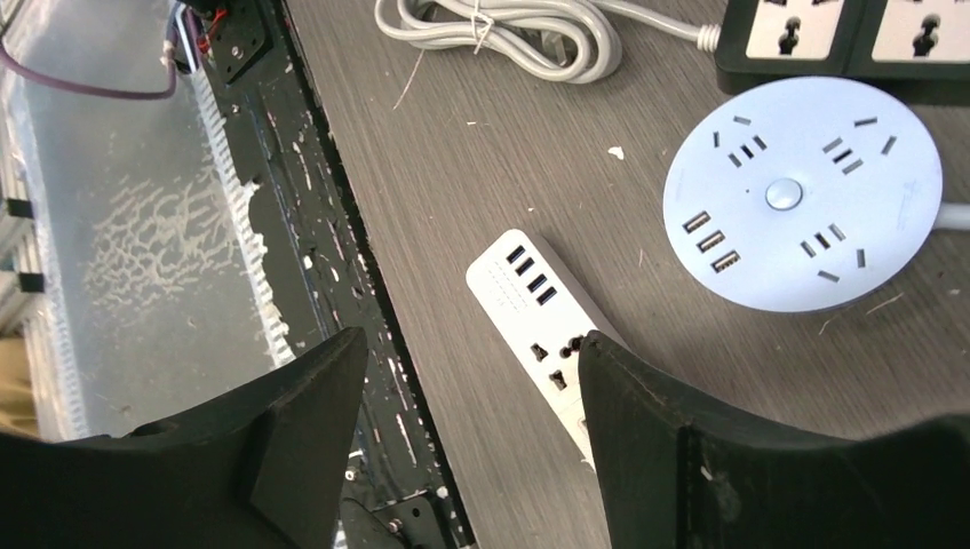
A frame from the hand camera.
To guard the white socket strip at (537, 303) against a sideways collision with the plug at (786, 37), on which side of the white socket strip should a bumper go, right or left? Right
Suppose the plug gets carried past the white socket strip to its far side. Would it go right or left across the image? Left
Reading the image line by line, starting at the top like a page of text, which of the plug or the white socket strip comes earlier? The plug
